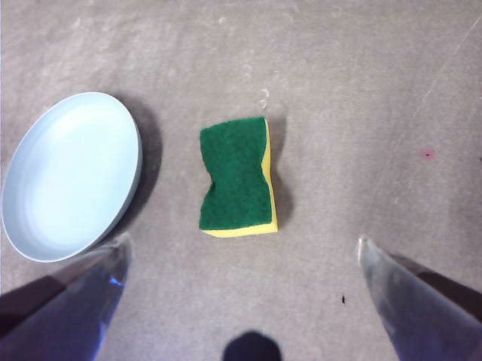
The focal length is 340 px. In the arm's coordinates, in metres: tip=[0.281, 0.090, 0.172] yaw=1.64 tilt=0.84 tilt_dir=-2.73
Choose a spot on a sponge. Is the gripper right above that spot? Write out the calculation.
Sponge: pixel (238, 207)
Spot straight below the gripper: (314, 287)
Gap right in the image ≈ -0.053 m
Gap up in the image ≈ 0.061 m
Image right, in the arm's axes = (cos(yaw), sin(yaw)) = (cos(1.64), sin(1.64)) = (-0.069, 0.998)
Image up, in the arm's axes = (-sin(yaw), cos(yaw)) = (-0.998, -0.069)
Move = gap right · image right + gap up · image up = -0.053 · (-0.069, 0.998) + 0.061 · (-0.998, -0.069) = (-0.057, -0.057) m
Target = tip + move = (0.281, 0.090) + (-0.057, -0.057) = (0.224, 0.033) m
Length of the move = √((-0.057)² + (-0.057)²) = 0.081 m
Lined up (within 0.02 m)? 0.081 ≥ 0.02, so no
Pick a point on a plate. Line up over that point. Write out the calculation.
Plate: pixel (74, 172)
Spot straight below the gripper: (314, 287)
Gap right in the image ≈ -0.273 m
Gap up in the image ≈ 0.135 m
Image right, in the arm's axes = (cos(yaw), sin(yaw)) = (cos(1.64), sin(1.64)) = (-0.069, 0.998)
Image up, in the arm's axes = (-sin(yaw), cos(yaw)) = (-0.998, -0.069)
Move = gap right · image right + gap up · image up = -0.273 · (-0.069, 0.998) + 0.135 · (-0.998, -0.069) = (-0.116, -0.282) m
Target = tip + move = (0.281, 0.090) + (-0.116, -0.282) = (0.165, -0.192) m
Length of the move = √((-0.116)² + (-0.282)²) = 0.305 m
Lined up to begin with (within 0.02 m)? 0.305 ≥ 0.02, so no
